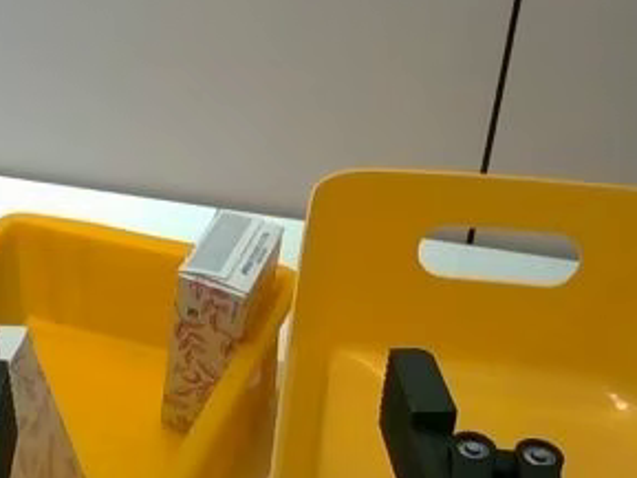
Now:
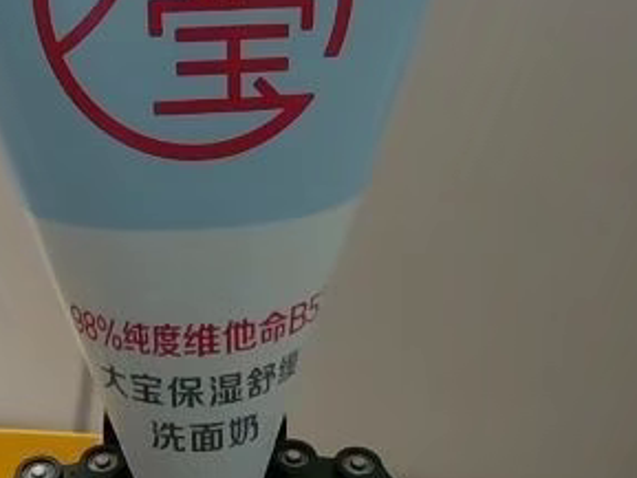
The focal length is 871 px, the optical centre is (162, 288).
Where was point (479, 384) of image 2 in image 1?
out of view
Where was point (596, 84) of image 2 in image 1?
out of view
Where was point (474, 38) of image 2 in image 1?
out of view
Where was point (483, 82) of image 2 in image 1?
out of view
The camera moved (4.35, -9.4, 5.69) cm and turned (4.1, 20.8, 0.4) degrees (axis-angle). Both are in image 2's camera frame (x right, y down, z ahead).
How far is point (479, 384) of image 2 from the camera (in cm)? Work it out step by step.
Same point in image 1: out of view, so can't triangulate
Depth: about 58.1 cm
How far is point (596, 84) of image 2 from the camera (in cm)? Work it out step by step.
Same point in image 1: out of view, so can't triangulate
Depth: about 48.3 cm
